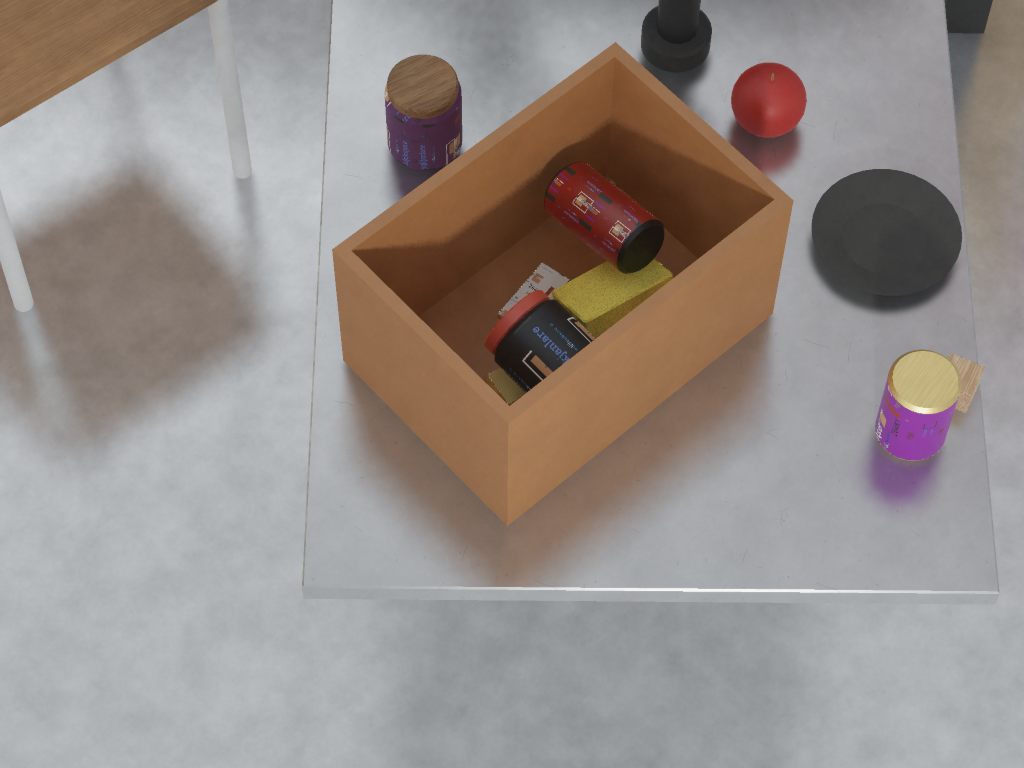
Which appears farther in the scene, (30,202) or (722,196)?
(30,202)

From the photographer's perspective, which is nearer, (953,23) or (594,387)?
(594,387)

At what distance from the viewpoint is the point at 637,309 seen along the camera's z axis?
2.536 m

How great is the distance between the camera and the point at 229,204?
3840mm

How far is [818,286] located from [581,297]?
0.279m

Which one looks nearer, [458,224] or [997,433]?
[458,224]

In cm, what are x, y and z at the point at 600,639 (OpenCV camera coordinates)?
(11.9, 34.2, 350.5)

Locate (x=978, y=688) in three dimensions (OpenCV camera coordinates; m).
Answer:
(0.620, 0.405, 3.474)

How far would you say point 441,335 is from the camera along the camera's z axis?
277.2 centimetres

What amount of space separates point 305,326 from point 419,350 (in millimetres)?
1212

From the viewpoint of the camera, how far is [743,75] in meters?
2.866

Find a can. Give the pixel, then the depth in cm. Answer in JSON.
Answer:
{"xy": [604, 217], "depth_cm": 268.1}

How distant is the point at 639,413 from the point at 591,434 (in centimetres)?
8.0

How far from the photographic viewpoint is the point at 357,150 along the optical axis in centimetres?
289.0

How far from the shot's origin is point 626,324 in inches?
99.52

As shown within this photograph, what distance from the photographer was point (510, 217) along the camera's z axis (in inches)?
109.19

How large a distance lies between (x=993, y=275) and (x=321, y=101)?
3.379 ft

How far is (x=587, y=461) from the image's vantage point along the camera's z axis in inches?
106.35
